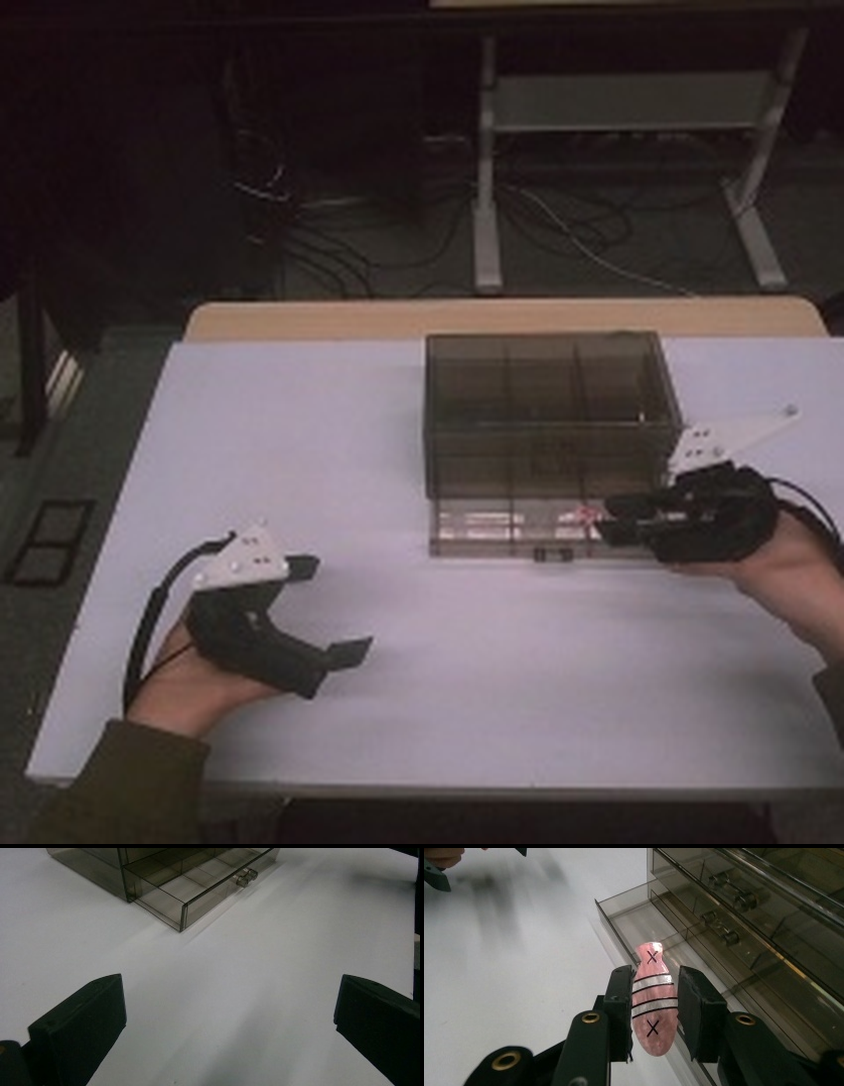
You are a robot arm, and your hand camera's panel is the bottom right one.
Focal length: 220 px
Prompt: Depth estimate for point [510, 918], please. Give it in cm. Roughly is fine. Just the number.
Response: 28

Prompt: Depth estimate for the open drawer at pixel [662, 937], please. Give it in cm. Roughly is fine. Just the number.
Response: 24

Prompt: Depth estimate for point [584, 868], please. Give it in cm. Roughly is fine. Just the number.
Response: 33

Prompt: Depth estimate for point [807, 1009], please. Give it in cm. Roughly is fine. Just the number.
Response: 13

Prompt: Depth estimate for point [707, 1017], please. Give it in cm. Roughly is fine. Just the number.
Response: 7

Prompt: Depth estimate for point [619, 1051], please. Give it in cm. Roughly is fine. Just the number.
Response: 7

